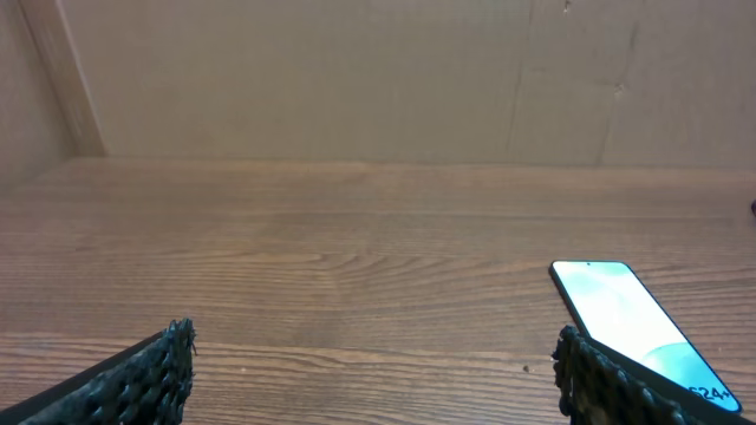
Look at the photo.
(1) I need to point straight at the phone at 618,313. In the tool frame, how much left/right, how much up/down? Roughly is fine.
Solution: 20 cm to the right, then 14 cm down.
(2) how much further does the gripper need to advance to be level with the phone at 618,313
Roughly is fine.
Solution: About 18 cm.
